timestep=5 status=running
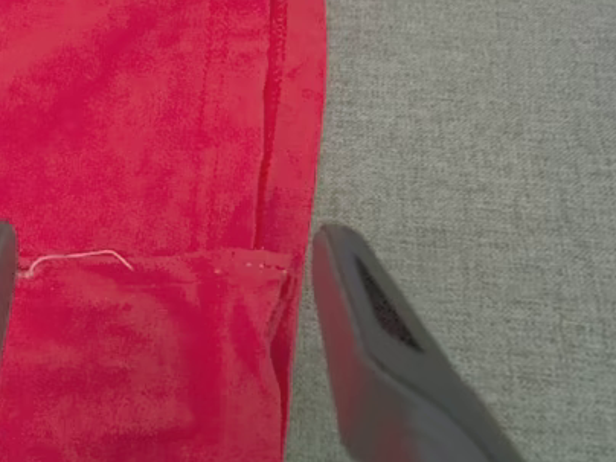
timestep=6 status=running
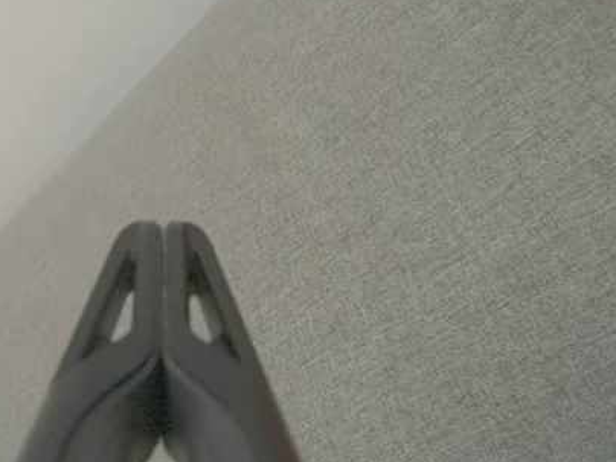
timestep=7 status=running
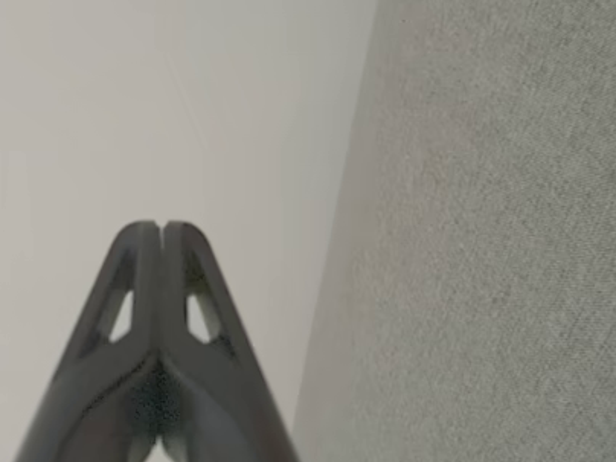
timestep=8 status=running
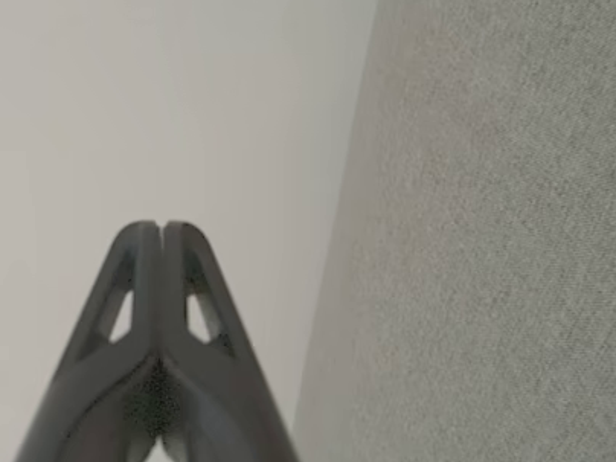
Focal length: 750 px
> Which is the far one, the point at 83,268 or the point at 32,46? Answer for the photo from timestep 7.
Probably the point at 83,268.
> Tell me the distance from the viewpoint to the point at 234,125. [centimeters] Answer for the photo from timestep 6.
34.9 cm or so.
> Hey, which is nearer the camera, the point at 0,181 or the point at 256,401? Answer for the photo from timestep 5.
The point at 256,401, I think.
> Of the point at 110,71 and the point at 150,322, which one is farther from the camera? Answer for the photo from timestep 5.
My answer is the point at 110,71.
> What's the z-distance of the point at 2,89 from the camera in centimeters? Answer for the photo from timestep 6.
Its depth is about 66.9 cm.
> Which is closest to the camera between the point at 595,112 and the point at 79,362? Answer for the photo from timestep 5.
That's the point at 79,362.
